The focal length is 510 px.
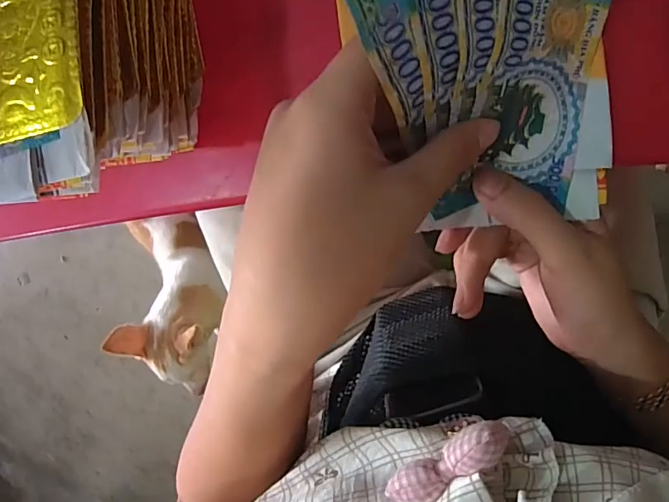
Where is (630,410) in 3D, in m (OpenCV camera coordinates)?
(0.177, 0.097, 0.261)

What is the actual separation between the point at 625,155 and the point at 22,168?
0.263 meters

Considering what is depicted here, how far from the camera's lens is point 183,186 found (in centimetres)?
27.3

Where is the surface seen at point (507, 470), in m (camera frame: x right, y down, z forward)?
(0.078, 0.102, 0.211)

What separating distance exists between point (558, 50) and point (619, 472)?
0.189 meters

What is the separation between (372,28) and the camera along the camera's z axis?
0.159 meters

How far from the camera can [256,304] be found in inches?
6.96

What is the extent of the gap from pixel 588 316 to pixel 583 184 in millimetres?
65

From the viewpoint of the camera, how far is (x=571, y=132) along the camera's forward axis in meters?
0.220

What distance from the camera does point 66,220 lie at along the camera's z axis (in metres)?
0.291

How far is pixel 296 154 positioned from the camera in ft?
0.547

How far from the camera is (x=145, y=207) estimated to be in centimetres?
27.9

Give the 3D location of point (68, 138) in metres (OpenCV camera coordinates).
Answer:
(-0.099, -0.041, 0.167)

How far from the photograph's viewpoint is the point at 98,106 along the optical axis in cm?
17.4

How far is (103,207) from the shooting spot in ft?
0.931
